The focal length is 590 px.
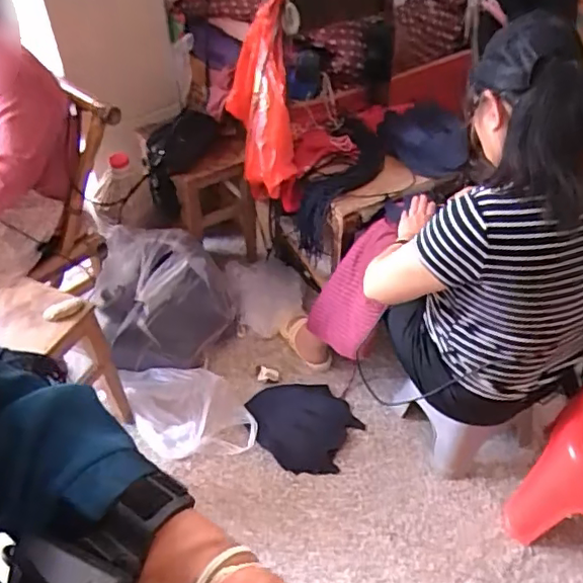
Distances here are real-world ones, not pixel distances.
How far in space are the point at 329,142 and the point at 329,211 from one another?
283 millimetres

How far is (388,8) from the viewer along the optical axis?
4.859ft

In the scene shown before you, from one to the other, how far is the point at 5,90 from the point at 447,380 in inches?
44.31

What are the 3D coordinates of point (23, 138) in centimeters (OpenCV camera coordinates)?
(-60.8, -34.9, 135.3)

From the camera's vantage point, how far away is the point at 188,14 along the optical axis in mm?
1901

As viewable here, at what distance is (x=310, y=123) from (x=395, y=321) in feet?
2.031

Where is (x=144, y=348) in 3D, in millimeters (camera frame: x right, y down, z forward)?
(-379, 147, 1532)

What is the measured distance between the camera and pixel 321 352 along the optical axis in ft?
5.249

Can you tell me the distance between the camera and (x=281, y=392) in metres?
1.533

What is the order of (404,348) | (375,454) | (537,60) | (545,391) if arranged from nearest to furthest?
1. (537,60)
2. (545,391)
3. (404,348)
4. (375,454)

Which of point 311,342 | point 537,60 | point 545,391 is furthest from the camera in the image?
point 311,342

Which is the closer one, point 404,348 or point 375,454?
point 404,348

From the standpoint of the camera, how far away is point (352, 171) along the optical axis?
142.0 centimetres

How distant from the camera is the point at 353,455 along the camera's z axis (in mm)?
1462

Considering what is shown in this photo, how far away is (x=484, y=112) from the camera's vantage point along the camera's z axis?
0.974 m

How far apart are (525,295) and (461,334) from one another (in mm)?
152

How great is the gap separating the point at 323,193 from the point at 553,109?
1.999 feet

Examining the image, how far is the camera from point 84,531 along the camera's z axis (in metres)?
0.312

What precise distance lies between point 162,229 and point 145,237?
54mm

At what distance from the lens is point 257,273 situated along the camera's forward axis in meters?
1.767

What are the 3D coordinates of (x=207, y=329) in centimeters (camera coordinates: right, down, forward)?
(-22.2, 10.1, 158.0)

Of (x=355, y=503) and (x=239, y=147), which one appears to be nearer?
(x=355, y=503)
